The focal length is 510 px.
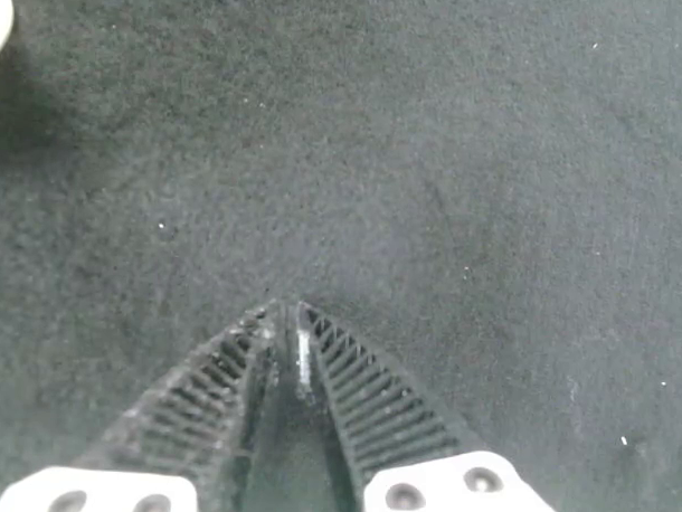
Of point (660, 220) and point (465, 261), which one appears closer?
point (465, 261)

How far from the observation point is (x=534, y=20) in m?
0.195

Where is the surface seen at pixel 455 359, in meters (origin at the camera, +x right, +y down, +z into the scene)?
(0.037, 0.033, 0.166)

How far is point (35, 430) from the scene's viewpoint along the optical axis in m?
0.123

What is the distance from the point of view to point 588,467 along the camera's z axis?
179 mm

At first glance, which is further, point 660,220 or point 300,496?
point 660,220

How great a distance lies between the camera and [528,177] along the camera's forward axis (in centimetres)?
18.5

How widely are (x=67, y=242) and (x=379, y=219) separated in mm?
89

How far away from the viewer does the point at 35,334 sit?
12.6 centimetres

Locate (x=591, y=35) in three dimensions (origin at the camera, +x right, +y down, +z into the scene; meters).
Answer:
(0.100, -0.088, 0.205)

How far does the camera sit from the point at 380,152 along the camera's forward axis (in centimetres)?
16.6

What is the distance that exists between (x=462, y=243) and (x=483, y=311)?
0.024 meters

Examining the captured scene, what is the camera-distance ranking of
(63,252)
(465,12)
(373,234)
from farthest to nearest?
(465,12), (373,234), (63,252)

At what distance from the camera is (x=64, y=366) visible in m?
0.127

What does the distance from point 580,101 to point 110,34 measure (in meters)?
0.168

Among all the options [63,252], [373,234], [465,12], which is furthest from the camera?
[465,12]

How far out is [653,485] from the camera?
0.615ft

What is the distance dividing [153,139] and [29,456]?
8.6cm

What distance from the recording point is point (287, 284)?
14.9cm

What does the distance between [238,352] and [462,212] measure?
9.6cm

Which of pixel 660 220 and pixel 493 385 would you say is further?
pixel 660 220

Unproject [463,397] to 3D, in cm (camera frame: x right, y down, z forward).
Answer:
(3.9, 4.5, 16.5)

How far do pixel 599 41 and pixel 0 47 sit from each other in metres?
0.210
